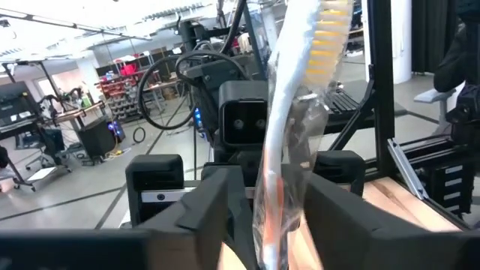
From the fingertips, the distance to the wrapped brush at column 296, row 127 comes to 3.6cm.
